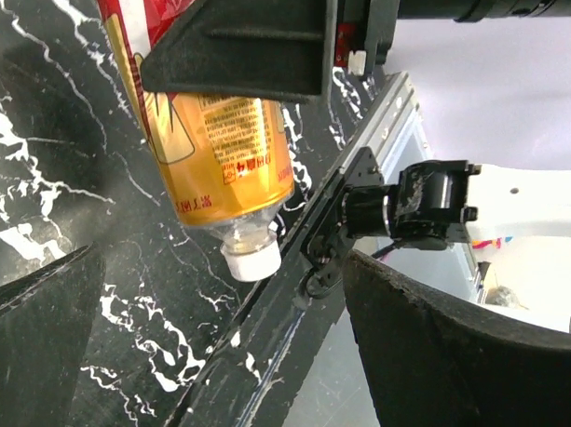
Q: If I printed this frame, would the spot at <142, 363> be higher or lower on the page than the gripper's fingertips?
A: Lower.
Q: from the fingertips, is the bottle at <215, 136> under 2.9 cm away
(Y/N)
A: N.
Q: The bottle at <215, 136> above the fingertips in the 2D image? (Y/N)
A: Y.
